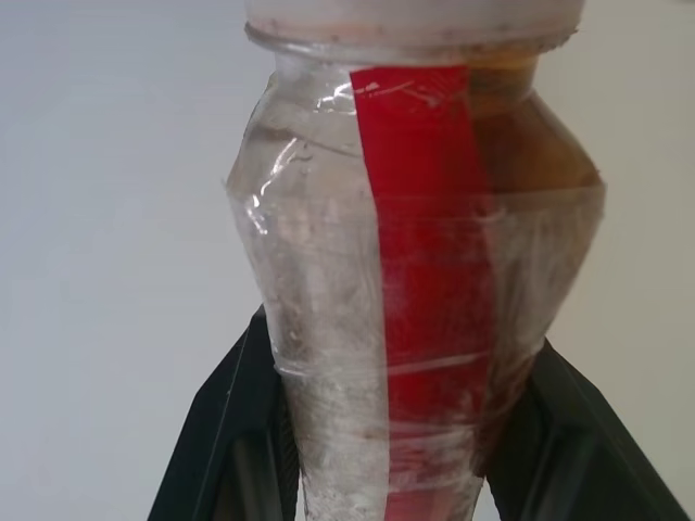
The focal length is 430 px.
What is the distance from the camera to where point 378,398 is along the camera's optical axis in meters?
0.062

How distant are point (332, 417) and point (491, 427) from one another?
25 mm

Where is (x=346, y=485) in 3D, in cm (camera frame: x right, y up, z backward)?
(0.0, -3.7, -7.0)

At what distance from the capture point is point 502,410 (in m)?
0.066

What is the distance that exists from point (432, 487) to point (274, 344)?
0.113ft

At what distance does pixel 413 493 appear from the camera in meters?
0.068

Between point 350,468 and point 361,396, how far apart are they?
0.050 ft

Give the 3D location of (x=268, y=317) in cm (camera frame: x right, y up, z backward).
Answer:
(-1.2, -0.9, -6.7)

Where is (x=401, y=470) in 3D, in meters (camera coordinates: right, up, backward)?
(0.008, -0.033, -0.066)

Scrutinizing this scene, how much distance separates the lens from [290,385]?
6.7 cm

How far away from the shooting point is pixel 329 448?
0.069 m

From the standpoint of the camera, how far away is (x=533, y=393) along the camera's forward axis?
65 mm

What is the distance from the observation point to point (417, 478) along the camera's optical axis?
0.219ft

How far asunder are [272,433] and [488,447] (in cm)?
3.5

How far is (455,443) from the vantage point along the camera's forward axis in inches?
2.56

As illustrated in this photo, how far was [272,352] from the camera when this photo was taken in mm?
69
